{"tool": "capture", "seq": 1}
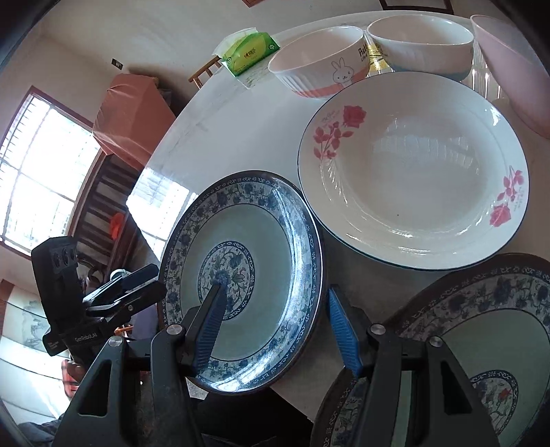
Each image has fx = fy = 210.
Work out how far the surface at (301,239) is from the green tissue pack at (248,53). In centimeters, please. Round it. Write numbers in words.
Forty-four centimetres
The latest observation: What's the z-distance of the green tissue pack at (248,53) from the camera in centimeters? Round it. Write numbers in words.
Thirty-three centimetres
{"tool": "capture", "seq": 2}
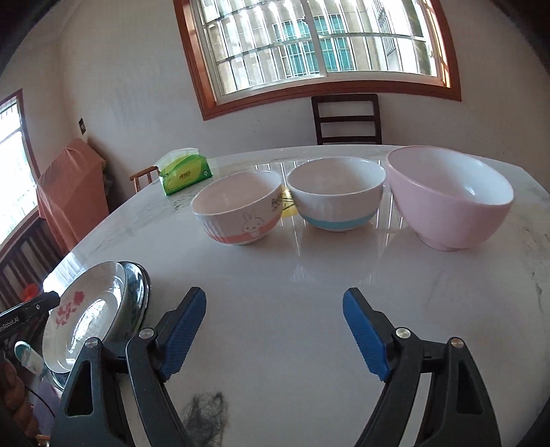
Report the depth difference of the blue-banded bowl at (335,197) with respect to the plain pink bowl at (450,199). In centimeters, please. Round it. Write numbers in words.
Seven centimetres
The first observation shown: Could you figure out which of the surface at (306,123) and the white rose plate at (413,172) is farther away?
The surface at (306,123)
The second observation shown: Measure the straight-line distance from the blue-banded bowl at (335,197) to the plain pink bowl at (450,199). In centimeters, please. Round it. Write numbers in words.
Ten centimetres
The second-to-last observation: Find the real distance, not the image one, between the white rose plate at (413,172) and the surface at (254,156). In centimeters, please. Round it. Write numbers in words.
Seventeen centimetres
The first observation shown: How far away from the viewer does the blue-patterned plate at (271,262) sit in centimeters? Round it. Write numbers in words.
Sixteen centimetres
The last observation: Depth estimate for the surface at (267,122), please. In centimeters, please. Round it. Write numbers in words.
One hundred seven centimetres
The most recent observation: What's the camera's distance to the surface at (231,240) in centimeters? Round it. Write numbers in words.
Twenty-three centimetres
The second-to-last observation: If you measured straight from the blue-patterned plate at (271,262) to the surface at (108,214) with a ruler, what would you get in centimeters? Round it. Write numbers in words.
Two hundred ninety-one centimetres
